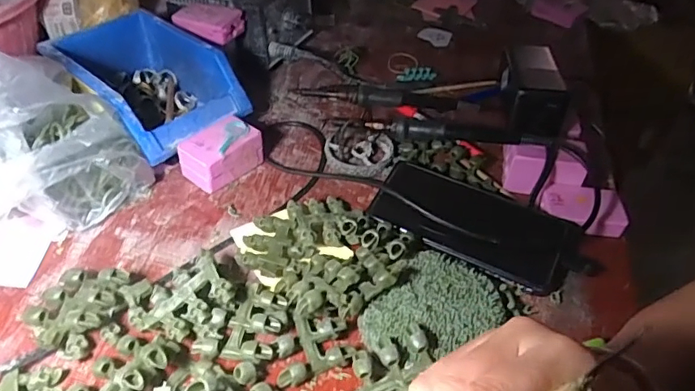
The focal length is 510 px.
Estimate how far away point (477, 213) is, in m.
0.441
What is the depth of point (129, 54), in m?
0.494
